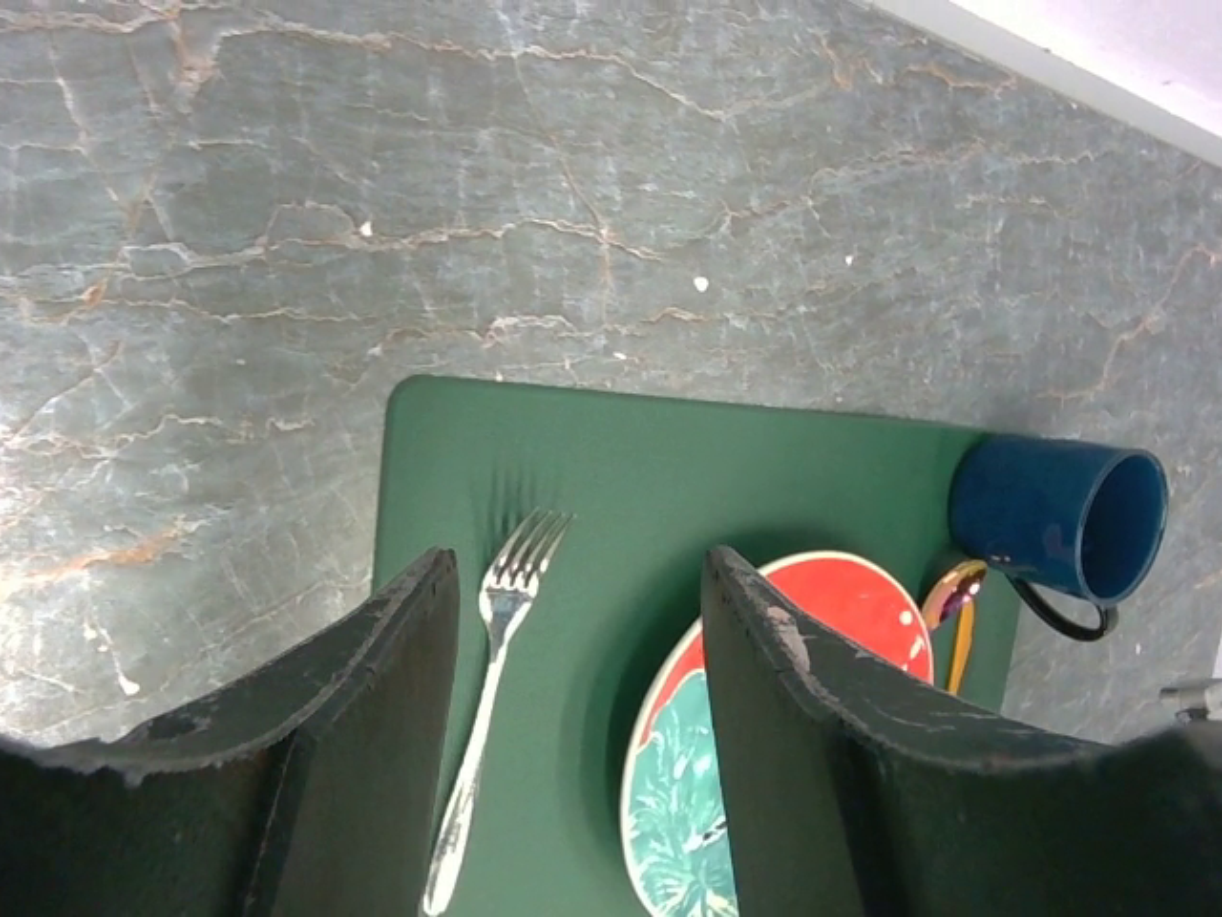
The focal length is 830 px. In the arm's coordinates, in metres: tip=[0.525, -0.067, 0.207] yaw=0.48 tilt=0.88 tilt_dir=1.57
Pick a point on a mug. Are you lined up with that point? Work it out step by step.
Mug: pixel (1054, 511)
Spot straight below the gripper: (335, 452)
Gap right in the picture ≈ 0.368 m
Gap up in the picture ≈ -0.049 m
Picture right, in the arm's axes = (cos(yaw), sin(yaw)) = (cos(0.48), sin(0.48)) = (0.887, 0.462)
Picture up, in the arm's axes = (-sin(yaw), cos(yaw)) = (-0.462, 0.887)
Move = gap right × picture right + gap up × picture up = 0.368 × (0.887, 0.462) + (-0.049) × (-0.462, 0.887) = (0.349, 0.127) m
New position = tip + move = (0.525, -0.067) + (0.349, 0.127) = (0.874, 0.060) m
Length of the move = √(0.349² + 0.127²) = 0.371 m
Lined up (within 0.02 m)? 0.371 ≥ 0.02, so no
